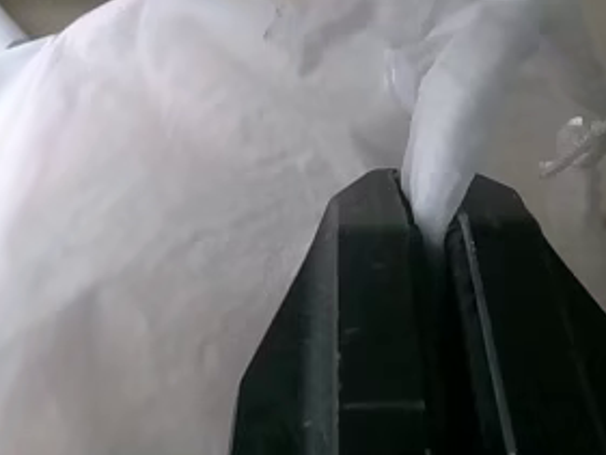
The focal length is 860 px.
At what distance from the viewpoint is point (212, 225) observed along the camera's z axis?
4.99 inches

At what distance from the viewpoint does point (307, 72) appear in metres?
0.129

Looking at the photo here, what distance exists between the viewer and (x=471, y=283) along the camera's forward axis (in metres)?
0.069

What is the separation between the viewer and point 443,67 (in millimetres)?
91

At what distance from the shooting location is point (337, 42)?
0.129m

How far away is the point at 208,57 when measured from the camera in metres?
0.138

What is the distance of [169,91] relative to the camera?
139mm

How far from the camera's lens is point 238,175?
0.128m
